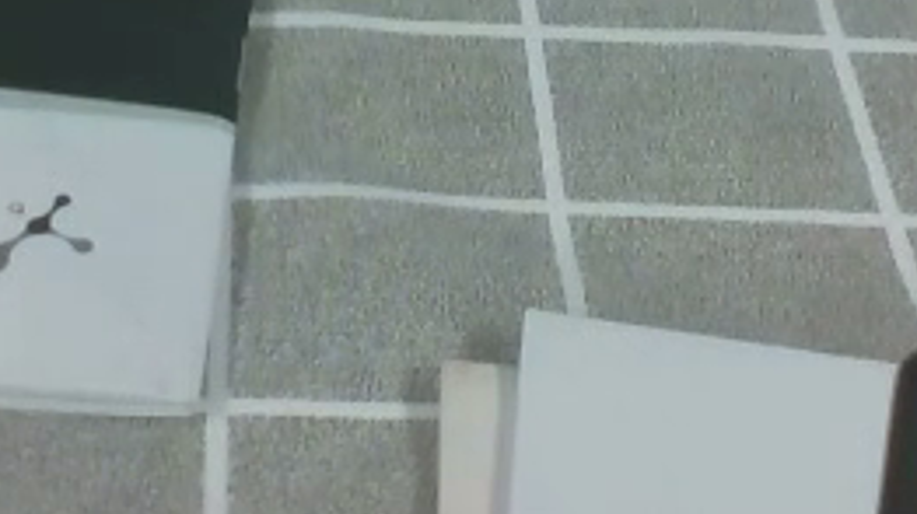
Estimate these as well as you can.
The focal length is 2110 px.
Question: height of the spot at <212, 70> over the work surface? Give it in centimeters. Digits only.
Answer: 0.0

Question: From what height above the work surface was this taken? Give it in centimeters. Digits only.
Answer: 21.3

